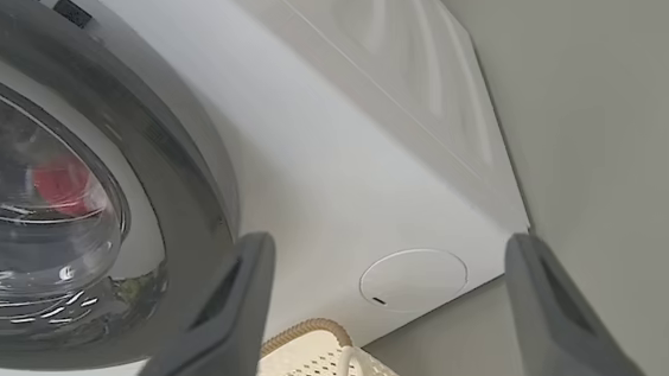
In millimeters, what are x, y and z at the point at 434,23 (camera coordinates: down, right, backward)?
(-195, 119, -675)

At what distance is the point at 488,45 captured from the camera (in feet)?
2.606

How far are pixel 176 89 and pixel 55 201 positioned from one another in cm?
27.2

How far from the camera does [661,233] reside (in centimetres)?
48.9

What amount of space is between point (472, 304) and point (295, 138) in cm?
28.9

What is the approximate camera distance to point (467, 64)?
0.699 metres

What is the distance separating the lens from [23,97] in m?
0.364

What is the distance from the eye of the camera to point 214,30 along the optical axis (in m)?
0.372

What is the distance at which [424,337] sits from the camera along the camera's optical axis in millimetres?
633

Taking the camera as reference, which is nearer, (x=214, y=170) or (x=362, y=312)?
(x=214, y=170)

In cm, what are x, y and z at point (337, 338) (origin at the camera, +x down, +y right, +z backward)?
(13.5, 0.3, -52.8)

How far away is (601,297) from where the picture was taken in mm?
502

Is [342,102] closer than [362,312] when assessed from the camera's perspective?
Yes

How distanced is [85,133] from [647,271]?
0.451 metres

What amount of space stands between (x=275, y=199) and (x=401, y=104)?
0.130m

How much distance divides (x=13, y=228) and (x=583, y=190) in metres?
0.583

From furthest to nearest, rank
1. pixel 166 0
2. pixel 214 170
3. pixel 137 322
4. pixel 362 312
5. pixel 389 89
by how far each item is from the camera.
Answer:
1. pixel 362 312
2. pixel 137 322
3. pixel 389 89
4. pixel 214 170
5. pixel 166 0

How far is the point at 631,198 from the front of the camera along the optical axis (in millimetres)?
526

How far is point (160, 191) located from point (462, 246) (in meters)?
0.275

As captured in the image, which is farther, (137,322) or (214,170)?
(137,322)

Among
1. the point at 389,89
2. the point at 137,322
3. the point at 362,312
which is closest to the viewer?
the point at 389,89

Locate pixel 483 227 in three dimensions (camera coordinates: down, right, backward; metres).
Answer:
(0.036, 0.133, -0.516)

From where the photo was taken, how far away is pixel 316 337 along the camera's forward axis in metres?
0.576
